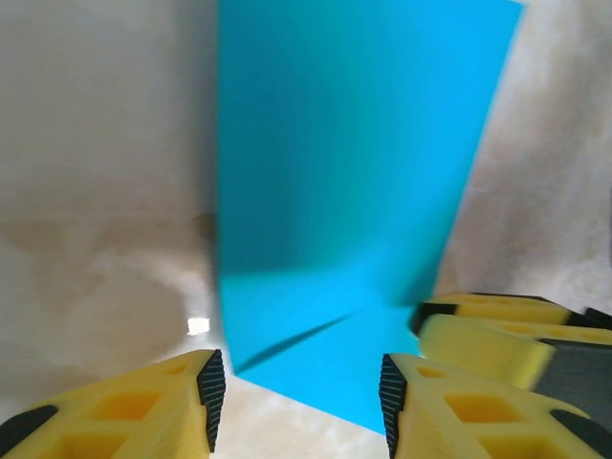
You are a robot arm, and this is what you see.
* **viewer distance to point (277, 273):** 10.9 cm
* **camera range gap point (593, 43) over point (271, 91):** 8.6 cm
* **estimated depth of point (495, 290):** 20.4 cm
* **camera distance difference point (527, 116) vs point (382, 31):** 6.1 cm
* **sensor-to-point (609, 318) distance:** 16.4 cm
